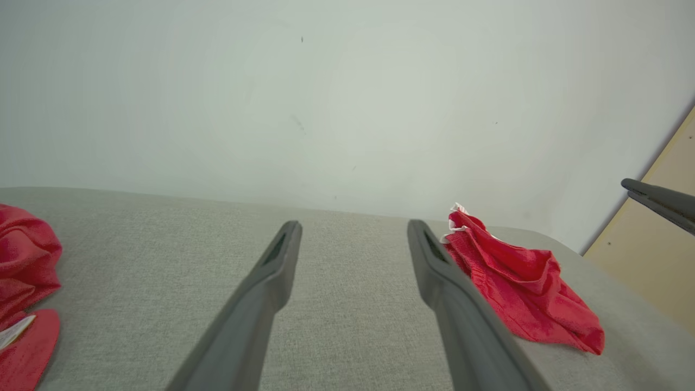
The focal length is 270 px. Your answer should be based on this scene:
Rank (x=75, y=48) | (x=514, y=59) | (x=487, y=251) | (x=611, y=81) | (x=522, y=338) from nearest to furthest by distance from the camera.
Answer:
1. (x=522, y=338)
2. (x=487, y=251)
3. (x=75, y=48)
4. (x=514, y=59)
5. (x=611, y=81)

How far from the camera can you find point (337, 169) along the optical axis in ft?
2.22

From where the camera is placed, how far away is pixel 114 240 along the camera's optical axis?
249 millimetres

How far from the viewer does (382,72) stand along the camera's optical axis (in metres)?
0.60

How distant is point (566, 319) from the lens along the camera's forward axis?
0.26m

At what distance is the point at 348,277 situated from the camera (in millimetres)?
278

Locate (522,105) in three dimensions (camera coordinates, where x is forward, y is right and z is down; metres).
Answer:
(0.741, 0.488, -0.230)

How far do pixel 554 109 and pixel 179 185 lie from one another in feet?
3.36

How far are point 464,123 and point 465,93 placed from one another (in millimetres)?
78

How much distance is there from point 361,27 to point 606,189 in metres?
1.16

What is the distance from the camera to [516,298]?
282 mm

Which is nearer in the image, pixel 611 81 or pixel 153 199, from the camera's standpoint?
pixel 153 199

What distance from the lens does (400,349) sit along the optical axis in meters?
0.21

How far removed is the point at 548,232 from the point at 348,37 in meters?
1.06

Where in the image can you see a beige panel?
(651, 245)

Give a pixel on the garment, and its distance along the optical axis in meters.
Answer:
(521, 288), 0.286 meters

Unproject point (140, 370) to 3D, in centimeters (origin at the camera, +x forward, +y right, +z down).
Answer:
(15.5, -12.4, 11.0)

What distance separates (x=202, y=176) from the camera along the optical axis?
59.2 cm

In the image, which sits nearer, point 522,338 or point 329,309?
point 329,309

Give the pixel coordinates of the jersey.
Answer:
(24, 260)
